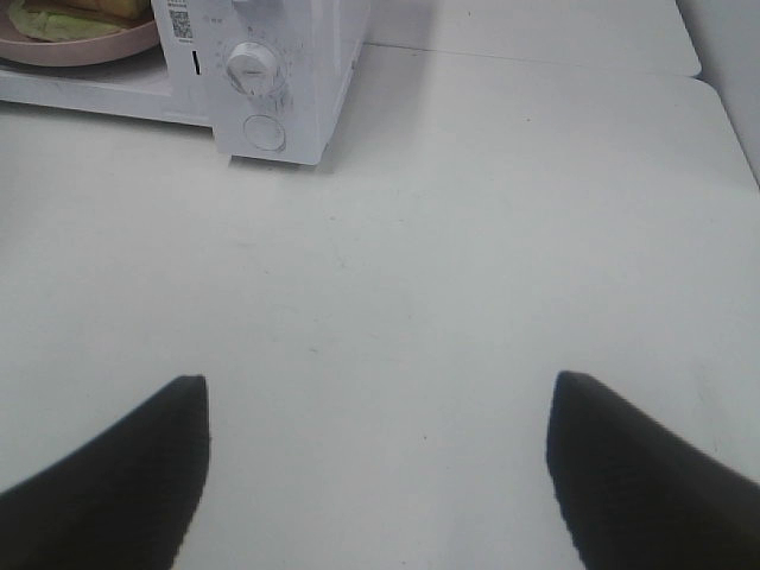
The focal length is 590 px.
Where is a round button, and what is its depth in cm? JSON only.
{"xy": [265, 133], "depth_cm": 50.1}
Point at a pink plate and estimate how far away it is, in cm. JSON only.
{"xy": [19, 48], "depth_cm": 51.3}
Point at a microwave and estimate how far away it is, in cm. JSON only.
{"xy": [254, 70], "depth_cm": 43.9}
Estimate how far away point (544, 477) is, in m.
0.363
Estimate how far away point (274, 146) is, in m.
0.511
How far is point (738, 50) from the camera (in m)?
0.627
